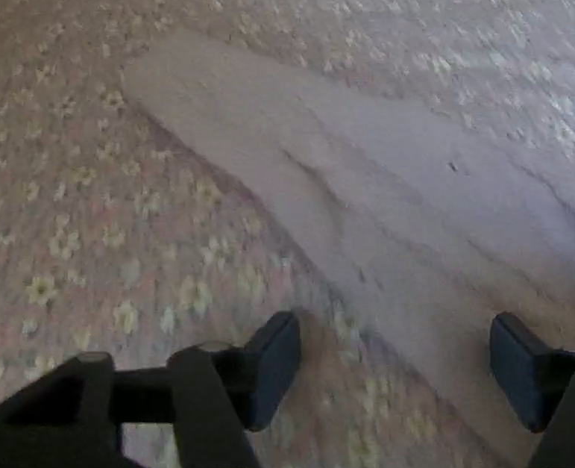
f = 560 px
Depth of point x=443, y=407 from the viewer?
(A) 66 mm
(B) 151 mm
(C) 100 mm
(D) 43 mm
B
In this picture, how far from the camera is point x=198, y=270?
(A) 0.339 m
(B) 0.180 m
B
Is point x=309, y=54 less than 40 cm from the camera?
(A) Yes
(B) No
A
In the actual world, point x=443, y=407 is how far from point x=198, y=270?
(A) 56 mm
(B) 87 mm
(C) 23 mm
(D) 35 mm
B
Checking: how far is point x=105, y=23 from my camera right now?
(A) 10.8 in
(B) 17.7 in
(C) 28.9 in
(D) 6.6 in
A
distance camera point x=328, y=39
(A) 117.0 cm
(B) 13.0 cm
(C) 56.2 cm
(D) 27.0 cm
D
